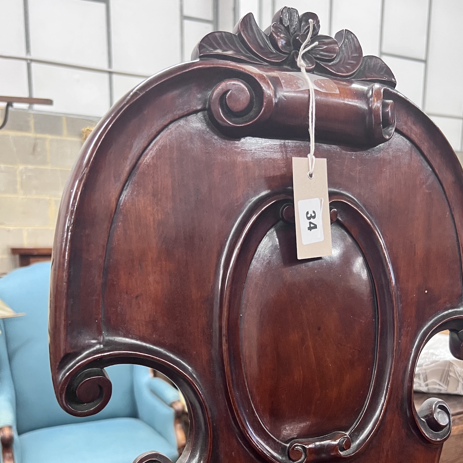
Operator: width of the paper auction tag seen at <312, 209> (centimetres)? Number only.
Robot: 3
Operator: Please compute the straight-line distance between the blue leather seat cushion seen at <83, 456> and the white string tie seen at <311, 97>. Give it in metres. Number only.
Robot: 1.63
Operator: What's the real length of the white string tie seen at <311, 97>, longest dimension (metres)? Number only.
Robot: 0.15
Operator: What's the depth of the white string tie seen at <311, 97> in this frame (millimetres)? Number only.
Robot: 684
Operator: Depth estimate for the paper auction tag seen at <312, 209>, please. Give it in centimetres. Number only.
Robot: 70
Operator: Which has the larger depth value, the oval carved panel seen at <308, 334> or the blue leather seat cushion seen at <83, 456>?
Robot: blue leather seat cushion
